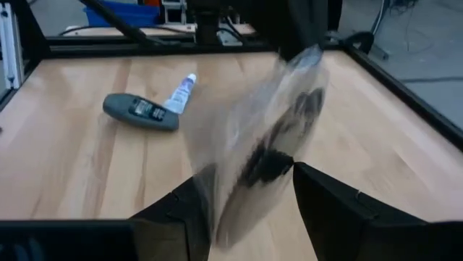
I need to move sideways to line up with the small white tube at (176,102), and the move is 10.9 cm left.
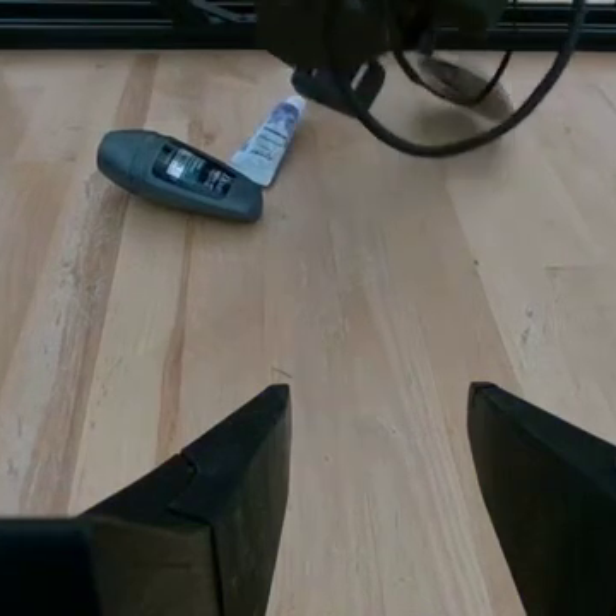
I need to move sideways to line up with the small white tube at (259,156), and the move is 6.1 cm left.
